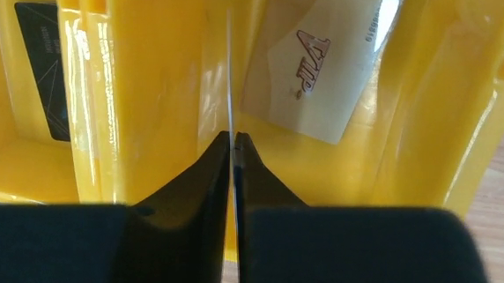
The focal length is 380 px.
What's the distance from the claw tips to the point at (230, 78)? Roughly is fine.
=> 5 cm.
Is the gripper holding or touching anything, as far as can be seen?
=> A thin, pale, edge-like strip runs between the two fingertips, and the gripper appears to be holding or touching it.
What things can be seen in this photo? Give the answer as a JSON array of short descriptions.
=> ["shiny yellow plastic-like material", "white or pale grey piece with dark lettering", "black patch or panel", "thin pale edge or strip", "dark gripper fingers", "pale surface"]
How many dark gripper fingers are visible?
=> Two dark gripper fingers are visible.
